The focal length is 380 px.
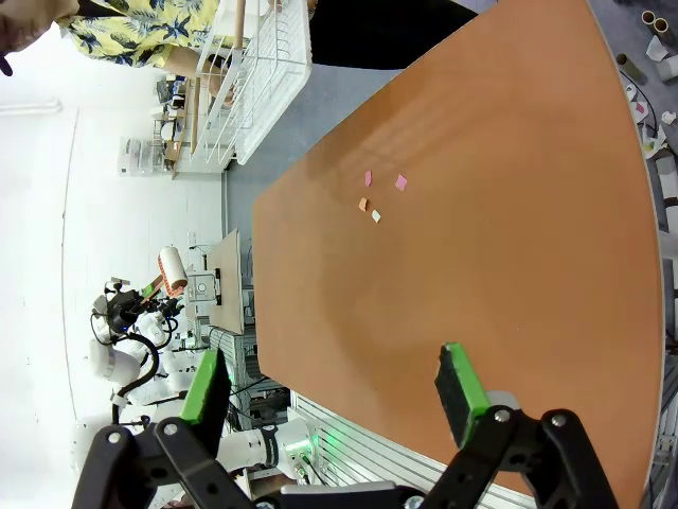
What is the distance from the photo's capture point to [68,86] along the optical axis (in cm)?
315.2

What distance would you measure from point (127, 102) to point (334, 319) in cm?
410.8

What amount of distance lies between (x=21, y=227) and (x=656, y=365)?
4.367m

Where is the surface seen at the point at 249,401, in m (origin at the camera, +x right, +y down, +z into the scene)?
(-0.596, 0.919, 2.376)

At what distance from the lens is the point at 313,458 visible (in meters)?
1.001

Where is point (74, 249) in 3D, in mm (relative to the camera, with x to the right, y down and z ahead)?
(-2619, -121, 3162)

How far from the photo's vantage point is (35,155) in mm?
3007

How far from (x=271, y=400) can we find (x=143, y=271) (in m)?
2.025

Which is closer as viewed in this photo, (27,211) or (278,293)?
(278,293)

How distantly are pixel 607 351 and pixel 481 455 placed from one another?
29.6cm

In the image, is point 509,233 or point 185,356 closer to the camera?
point 509,233

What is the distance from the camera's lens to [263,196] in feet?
4.100

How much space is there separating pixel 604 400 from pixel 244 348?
2.232 meters

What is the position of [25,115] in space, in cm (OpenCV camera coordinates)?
(-343.5, -160.7, 295.0)

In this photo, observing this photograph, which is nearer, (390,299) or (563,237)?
(563,237)

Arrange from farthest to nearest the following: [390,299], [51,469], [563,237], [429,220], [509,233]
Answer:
[51,469] > [390,299] > [429,220] > [509,233] > [563,237]

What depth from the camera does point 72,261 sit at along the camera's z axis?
3.138 metres

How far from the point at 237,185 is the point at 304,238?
3629mm

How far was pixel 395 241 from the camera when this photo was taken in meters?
0.596

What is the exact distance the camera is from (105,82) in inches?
133.70

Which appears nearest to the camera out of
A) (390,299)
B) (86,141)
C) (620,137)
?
(620,137)

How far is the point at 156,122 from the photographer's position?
369.6 centimetres

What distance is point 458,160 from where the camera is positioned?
474 mm
